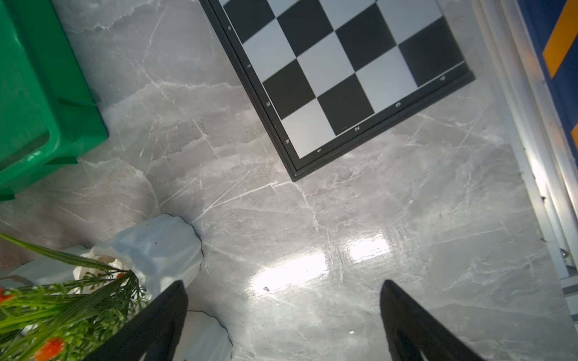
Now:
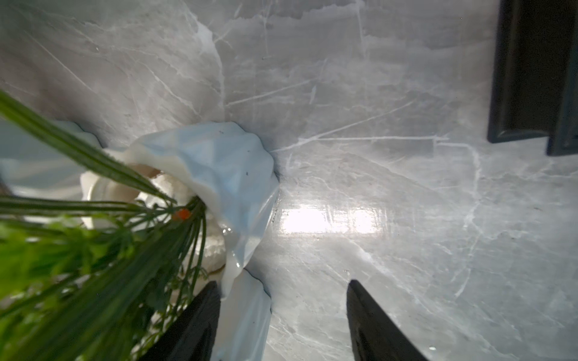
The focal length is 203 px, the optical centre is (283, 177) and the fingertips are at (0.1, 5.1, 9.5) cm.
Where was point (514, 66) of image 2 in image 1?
[280, 140]
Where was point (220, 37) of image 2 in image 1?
[147, 172]
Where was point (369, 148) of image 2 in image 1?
[241, 201]
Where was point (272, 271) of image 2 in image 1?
[220, 306]
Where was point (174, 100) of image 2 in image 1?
[132, 212]
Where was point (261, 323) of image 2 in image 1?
[213, 348]
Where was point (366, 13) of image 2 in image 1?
[209, 138]
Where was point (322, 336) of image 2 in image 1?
[274, 352]
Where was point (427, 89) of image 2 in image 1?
[254, 161]
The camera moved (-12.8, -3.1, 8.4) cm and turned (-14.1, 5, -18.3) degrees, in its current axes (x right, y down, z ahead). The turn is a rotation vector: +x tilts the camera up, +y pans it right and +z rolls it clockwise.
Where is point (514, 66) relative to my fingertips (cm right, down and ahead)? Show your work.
Same point in image 1: (280, 140)
Lens distortion: small
Corrected for the turn = (280, 140) rotated by (14.1, -5, 18.3) degrees = (283, 84)
Shift in x = 283 - 514 = -231 px
Pixels from centre = 283 - 283 = 0 px
Depth = (focal length · move right - pixels from centre · move ahead) / shift = (203 · (-12.8) - 0 · 8.4) / (-231) = (-2598.4 - 0) / (-231) = -2598.4 / (-231) = 11.2 cm
Right of the camera ≈ 12.8 cm
Down from the camera ≈ -5.7 cm
Offset = (right, down, depth) - fingertips = (12.8, -5.7, 11.2) - (0.1, 5.1, 9.5) = (12.7, -10.8, 1.7) cm
If I closed now, would that point be between the fingertips? no
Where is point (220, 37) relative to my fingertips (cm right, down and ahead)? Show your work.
Same point in image 1: (147, 172)
Lens distortion: small
Corrected for the turn = (147, 172) rotated by (14.1, -5, 18.3) degrees = (128, 67)
Shift in x = 128 - 220 = -92 px
Pixels from centre = 128 - 283 = -155 px
Depth = (focal length · move right - pixels from centre · move ahead) / shift = (203 · (-12.8) - (-155) · 8.4) / (-92) = (-2598.4 - (-1302)) / (-92) = -1296.4 / (-92) = 14.1 cm
Right of the camera ≈ -4.4 cm
Down from the camera ≈ -9.0 cm
Offset = (right, down, depth) - fingertips = (-4.4, -9.0, 14.1) - (0.1, 5.1, 9.5) = (-4.5, -14.1, 4.6) cm
If I closed now, would that point be between the fingertips? no
